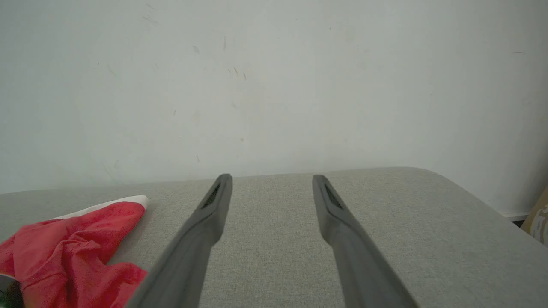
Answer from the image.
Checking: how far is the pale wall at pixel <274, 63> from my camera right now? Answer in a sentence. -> I'd estimate 46.7cm.
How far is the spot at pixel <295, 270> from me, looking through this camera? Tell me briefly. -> About 23.2cm.
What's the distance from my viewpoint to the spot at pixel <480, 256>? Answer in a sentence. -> It's roughly 23.5cm from the lens.
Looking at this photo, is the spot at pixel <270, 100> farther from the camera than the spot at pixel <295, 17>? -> Yes.
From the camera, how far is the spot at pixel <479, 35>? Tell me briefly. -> About 45.1cm.
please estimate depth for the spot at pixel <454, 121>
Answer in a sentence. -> It's 53.7cm away.
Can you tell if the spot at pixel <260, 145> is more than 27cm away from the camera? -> Yes.
